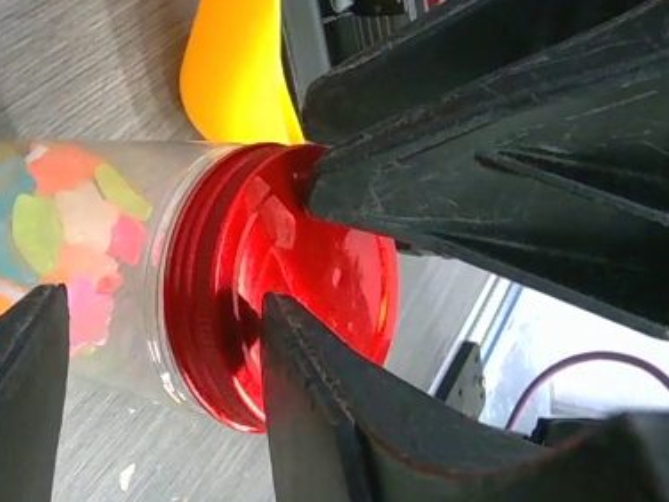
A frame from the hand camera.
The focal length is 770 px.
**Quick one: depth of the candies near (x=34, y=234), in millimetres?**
About 173 millimetres.

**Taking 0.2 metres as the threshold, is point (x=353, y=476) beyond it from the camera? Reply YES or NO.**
NO.

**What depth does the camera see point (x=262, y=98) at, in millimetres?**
About 285 millimetres.

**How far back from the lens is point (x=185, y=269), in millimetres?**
About 149 millimetres.

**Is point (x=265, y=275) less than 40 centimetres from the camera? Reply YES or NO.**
YES.

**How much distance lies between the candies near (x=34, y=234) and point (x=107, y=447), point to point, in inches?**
About 5.9 inches.

